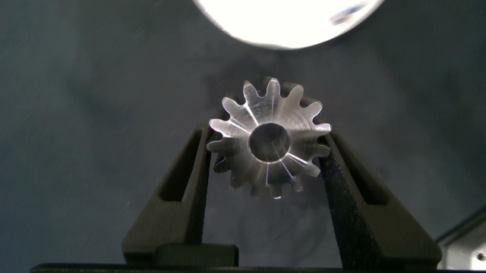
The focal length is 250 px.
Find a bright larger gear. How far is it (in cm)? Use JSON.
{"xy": [270, 144], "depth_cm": 10.3}
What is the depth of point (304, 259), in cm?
20.6
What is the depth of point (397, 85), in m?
0.176
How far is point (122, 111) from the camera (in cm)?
17.1
